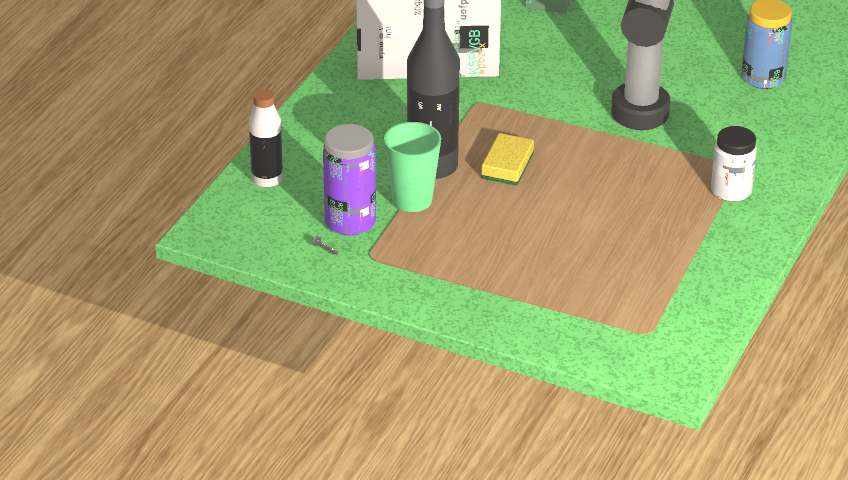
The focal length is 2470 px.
Give me the depth of the sponge at (507,159).

about 3.64 m

How far away from the viewer does the bottle at (265,140) sit?

about 3.57 m

Which is closest to the camera between pixel (348,323) and the jar at (349,179)?

the jar at (349,179)

